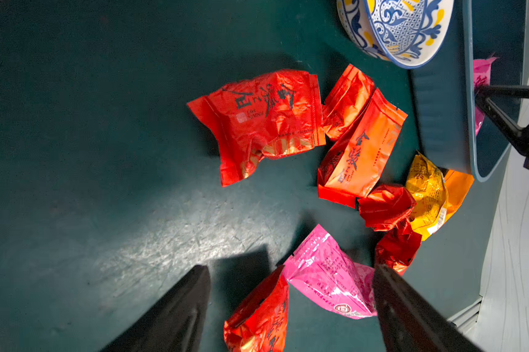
**In pixel coordinates where y counts downward from the top row, which of the pink sachet at (331, 279) or the orange sachet at (354, 163) has the smaller y value?
(A) the pink sachet
(B) the orange sachet**
B

**Would you be wrong to say the orange sachet at (354, 163) is in neither the centre nor the left of the picture?
(A) yes
(B) no**
B

**In a sideways sweep starting at the far left edge of the camera view, does the gripper line up with the orange sachet at (354, 163) after or before its current spot?
(A) before
(B) after**
B

